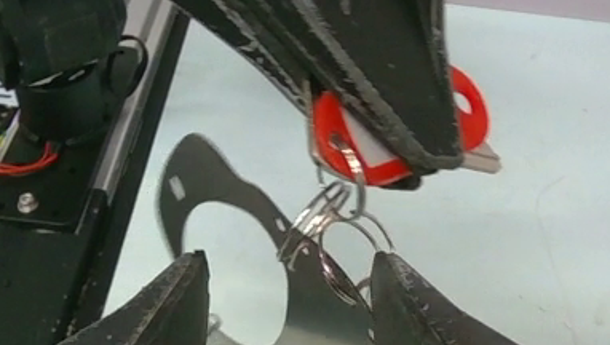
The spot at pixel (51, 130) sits 19.9 inches from the camera.
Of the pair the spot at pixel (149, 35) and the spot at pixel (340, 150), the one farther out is the spot at pixel (149, 35).
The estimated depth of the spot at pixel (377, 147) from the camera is 5.5 inches.
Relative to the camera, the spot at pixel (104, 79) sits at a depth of 20.6 inches.
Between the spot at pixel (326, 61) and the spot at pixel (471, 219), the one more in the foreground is the spot at pixel (326, 61).
